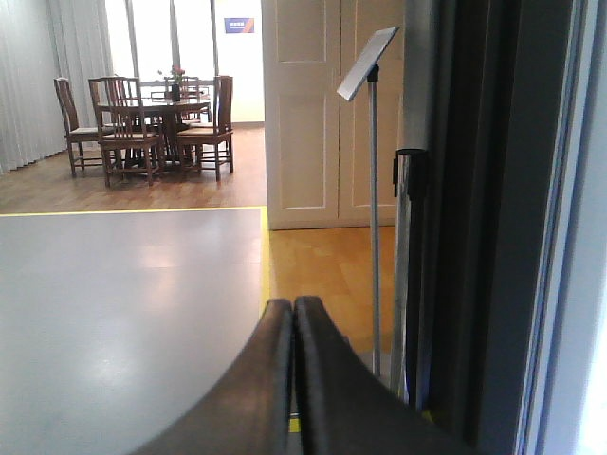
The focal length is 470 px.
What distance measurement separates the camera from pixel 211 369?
5.745ft

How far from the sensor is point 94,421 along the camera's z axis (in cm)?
151.1

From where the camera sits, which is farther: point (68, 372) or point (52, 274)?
point (52, 274)

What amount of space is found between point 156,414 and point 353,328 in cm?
86.4

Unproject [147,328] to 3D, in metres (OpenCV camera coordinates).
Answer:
(-0.630, 0.528, 2.051)

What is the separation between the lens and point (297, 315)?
0.106 metres

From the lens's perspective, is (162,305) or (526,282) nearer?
(526,282)

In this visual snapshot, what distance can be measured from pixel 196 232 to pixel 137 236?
395mm

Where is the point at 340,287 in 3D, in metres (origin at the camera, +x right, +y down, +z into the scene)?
(0.241, 0.409, 2.381)

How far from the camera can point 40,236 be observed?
10.848ft

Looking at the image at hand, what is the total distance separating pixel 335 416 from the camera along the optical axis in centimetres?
6.8

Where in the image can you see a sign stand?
[372, 142]

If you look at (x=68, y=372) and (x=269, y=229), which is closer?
(x=68, y=372)

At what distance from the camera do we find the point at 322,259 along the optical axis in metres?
2.755

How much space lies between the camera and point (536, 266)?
386 mm

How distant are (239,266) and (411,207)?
177.8 cm

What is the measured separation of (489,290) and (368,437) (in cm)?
39.6

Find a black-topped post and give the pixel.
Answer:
(408, 228)

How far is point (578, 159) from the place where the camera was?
1.195ft
